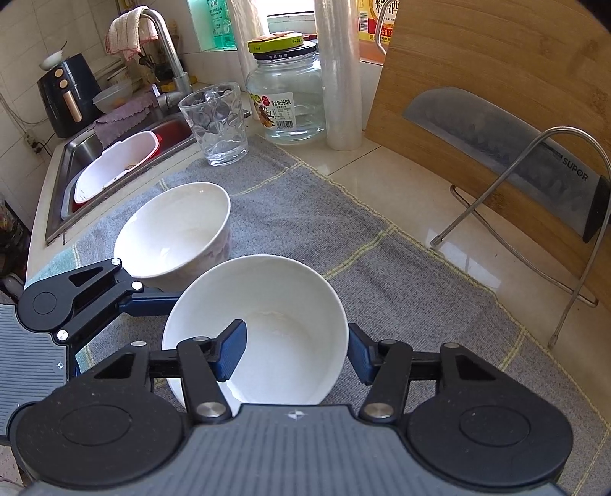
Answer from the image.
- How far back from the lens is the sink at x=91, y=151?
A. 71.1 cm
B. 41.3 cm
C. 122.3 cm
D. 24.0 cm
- A
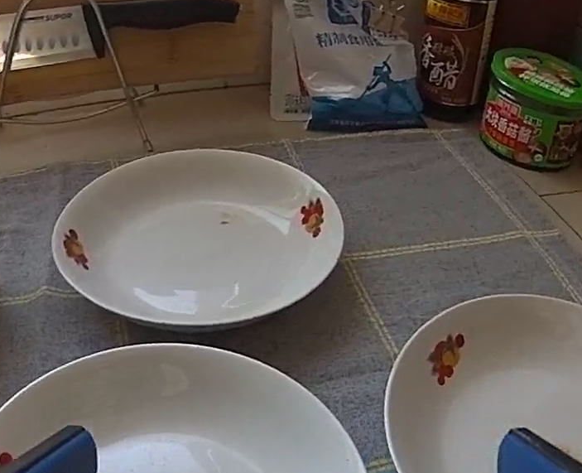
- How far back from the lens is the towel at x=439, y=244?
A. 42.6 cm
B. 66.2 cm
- A
